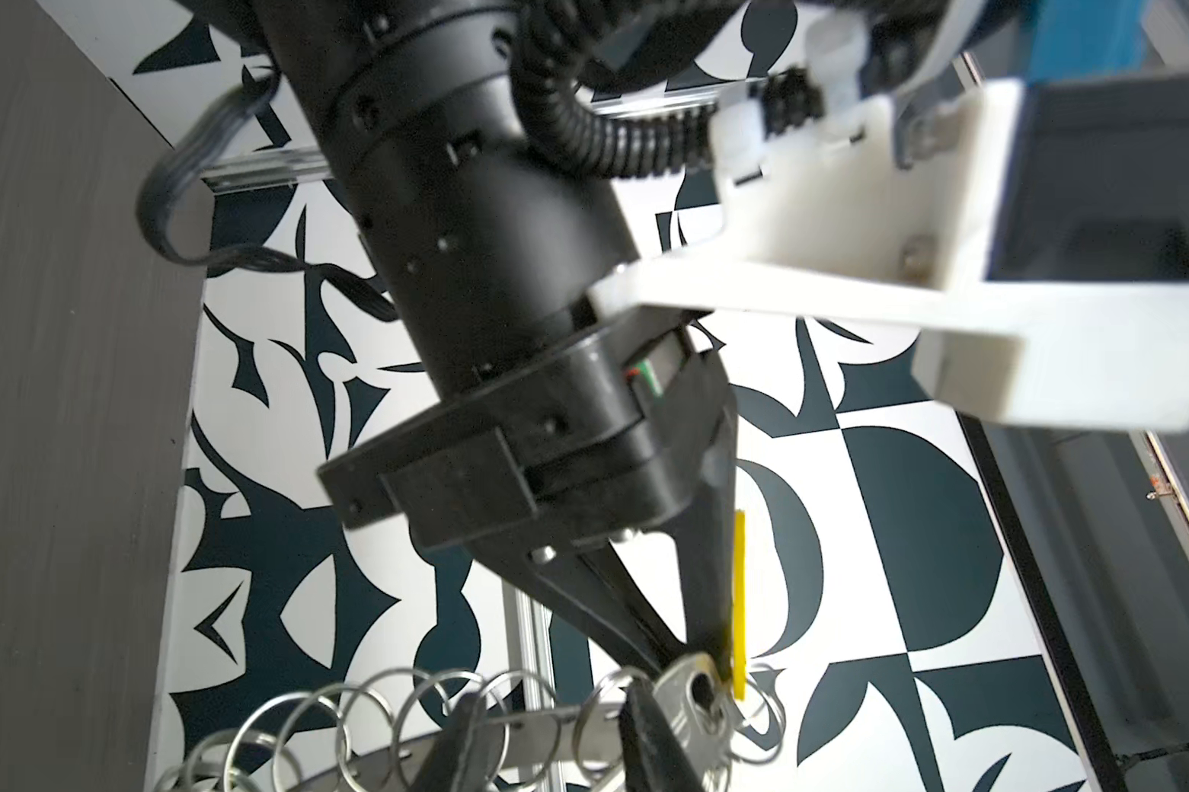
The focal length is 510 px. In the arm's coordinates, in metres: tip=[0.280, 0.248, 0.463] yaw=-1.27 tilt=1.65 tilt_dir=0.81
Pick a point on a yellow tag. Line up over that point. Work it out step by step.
Yellow tag: at (737, 621)
Spot straight below the gripper: left of the image
Error right in the image ≈ 0.002 m
Error up in the image ≈ 0.032 m
Image right, in the arm's axes = (cos(yaw), sin(yaw)) = (cos(-1.27), sin(-1.27)) = (0.296, -0.955)
Image up, in the arm's axes = (-sin(yaw), cos(yaw)) = (0.955, 0.296)
Move = error right * image right + error up * image up = 0.002 * (0.296, -0.955) + 0.032 * (0.955, 0.296) = (0.031, 0.008) m
Goal = tip + move = (0.280, 0.248) + (0.031, 0.008) = (0.311, 0.256) m
Length of the move = sqrt(0.031^2 + 0.008^2) = 0.032 m
Lined up already (within 0.02 m)? 0.032 >= 0.02, so no
